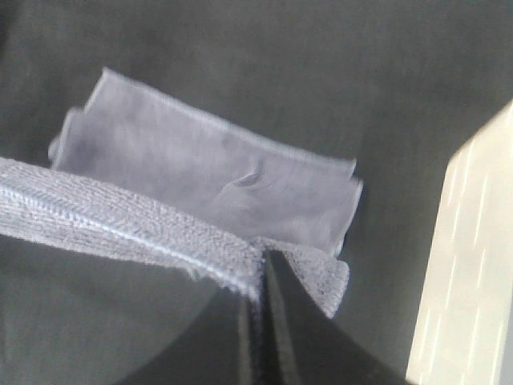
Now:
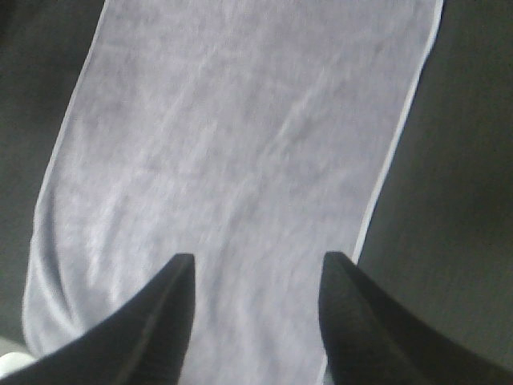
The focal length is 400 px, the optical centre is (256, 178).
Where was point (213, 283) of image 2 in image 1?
out of view
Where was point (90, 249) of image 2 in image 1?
out of view
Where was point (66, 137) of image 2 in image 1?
out of view
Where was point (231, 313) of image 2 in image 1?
out of view
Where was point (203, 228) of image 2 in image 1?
out of view
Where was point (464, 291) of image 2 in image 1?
out of view
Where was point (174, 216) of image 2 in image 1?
out of view
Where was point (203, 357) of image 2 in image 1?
out of view
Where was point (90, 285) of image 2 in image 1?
out of view
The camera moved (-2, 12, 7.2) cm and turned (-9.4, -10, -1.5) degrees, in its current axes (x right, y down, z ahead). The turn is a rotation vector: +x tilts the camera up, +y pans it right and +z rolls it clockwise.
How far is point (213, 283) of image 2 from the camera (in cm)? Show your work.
In image 1: out of view, so can't triangulate
Depth by eye ≈ 36.5 cm
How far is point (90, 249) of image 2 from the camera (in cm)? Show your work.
In image 1: out of view, so can't triangulate
Depth by eye ≈ 39.7 cm
